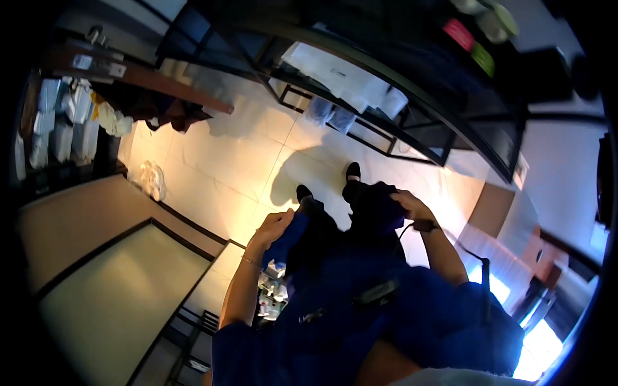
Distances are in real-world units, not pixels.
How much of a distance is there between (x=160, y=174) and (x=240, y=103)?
0.750m

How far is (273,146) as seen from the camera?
1132mm

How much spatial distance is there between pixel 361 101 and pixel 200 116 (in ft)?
2.516

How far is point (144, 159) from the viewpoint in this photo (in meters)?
1.120

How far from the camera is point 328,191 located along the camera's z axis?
3.795 ft

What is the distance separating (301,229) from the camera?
0.528 metres

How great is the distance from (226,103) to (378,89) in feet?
3.082

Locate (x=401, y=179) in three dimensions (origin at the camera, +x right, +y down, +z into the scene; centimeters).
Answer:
(56.5, -2.7, 116.1)

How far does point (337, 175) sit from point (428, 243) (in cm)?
78.1

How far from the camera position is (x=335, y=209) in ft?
3.852

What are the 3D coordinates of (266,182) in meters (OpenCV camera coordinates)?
(-0.273, -0.004, 1.165)

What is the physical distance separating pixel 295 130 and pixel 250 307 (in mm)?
952

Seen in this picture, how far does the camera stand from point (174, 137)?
1.087 m

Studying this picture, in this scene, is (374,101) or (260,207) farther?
(260,207)

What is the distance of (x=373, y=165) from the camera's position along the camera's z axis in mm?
1144

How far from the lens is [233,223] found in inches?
47.47

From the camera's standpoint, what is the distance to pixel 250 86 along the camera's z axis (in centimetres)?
106.8

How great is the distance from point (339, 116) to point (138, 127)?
1.495 metres

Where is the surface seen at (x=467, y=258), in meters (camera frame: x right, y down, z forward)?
(1.332, 0.646, 1.213)
